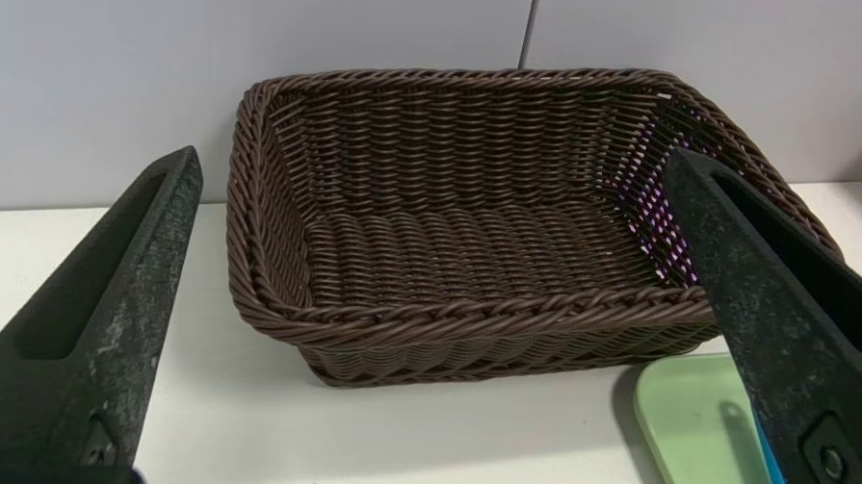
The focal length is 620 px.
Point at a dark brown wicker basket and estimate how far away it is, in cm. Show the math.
Pixel: (479, 244)
Edge pixels: (525, 69), (541, 372)
Span in pixels = sqrt((541 - 525)^2 + (372 - 69)^2) = 303 px
True span ≈ 19.1 cm
Distance = focal length * true span / span in pixels = 620 * 19.1 / 303 = 39.1 cm
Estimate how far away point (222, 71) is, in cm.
39.9
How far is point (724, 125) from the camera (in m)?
0.38
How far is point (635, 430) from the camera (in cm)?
33.2
